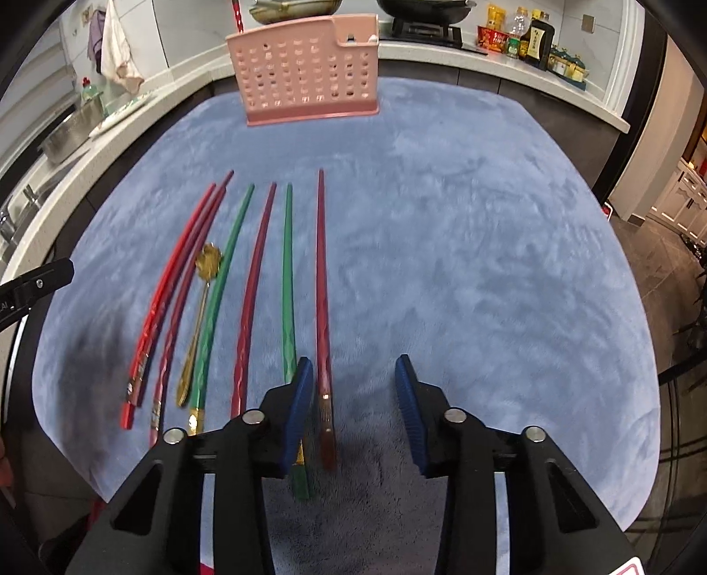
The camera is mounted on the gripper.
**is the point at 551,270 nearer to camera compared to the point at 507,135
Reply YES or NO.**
YES.

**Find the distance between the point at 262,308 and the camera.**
Approx. 17.2 cm.

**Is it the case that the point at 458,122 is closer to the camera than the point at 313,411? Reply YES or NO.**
NO.

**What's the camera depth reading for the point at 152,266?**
Approx. 19.5 cm.

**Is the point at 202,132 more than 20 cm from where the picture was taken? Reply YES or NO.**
YES.

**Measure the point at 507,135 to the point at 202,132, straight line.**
Approx. 45.7 cm.

